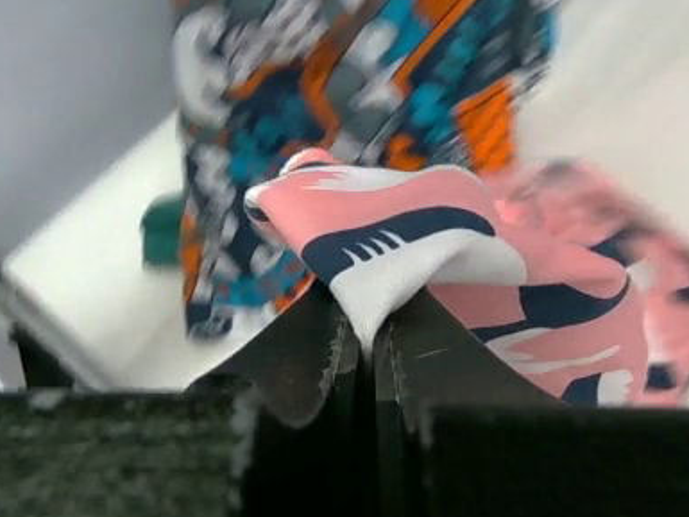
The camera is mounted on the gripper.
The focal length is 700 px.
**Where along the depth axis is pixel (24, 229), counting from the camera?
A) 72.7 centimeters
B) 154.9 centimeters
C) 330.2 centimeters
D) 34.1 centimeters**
A)

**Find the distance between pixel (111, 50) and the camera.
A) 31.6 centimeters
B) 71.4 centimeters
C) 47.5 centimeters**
B)

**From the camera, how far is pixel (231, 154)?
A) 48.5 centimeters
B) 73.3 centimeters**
A)

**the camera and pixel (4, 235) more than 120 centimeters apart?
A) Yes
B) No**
B)

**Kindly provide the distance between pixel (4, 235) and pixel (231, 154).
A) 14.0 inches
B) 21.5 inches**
A)

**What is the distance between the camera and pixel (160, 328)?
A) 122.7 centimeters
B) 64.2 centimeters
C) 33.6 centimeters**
B)

